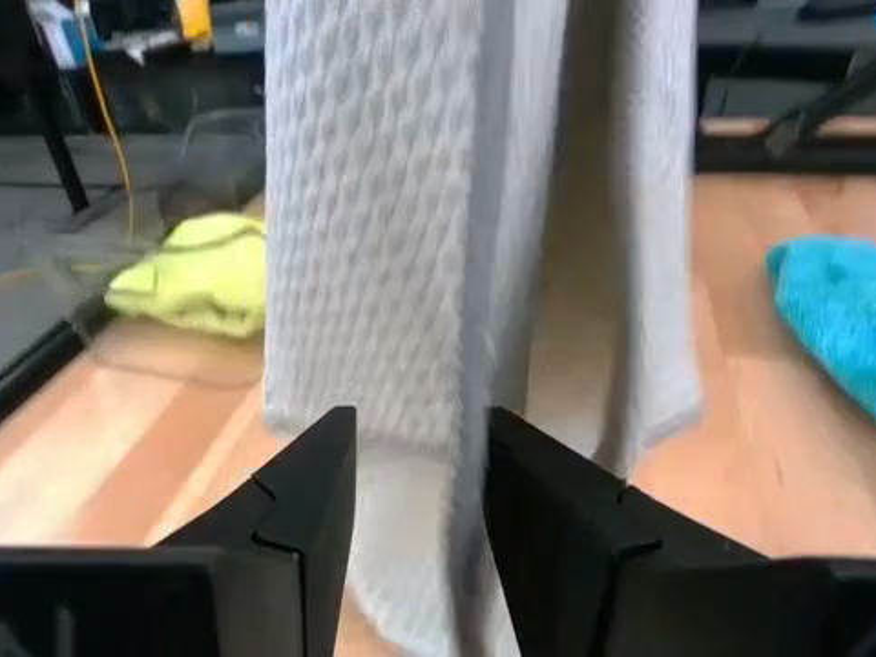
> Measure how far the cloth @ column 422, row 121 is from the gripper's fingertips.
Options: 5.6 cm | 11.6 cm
5.6 cm
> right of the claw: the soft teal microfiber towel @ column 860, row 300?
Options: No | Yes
Yes
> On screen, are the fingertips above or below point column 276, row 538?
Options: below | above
above
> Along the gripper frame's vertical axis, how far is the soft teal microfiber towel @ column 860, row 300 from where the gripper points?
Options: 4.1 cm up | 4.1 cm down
4.1 cm down
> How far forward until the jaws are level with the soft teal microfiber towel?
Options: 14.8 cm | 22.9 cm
22.9 cm
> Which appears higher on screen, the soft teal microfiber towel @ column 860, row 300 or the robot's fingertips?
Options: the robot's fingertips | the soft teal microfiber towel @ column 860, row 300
the soft teal microfiber towel @ column 860, row 300
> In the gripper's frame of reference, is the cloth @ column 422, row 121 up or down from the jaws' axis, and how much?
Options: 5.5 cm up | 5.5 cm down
5.5 cm up
